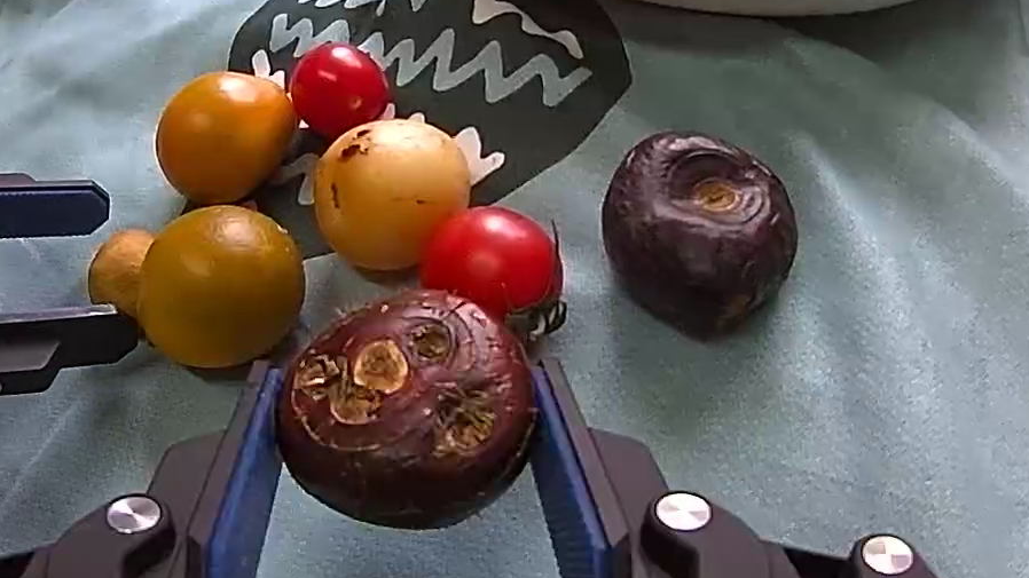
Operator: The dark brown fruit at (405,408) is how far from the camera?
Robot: 10.3cm
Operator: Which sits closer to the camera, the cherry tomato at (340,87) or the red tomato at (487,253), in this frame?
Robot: the red tomato
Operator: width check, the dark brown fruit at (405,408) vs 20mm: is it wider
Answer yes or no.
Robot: yes
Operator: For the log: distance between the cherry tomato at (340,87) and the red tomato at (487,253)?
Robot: 7.8cm
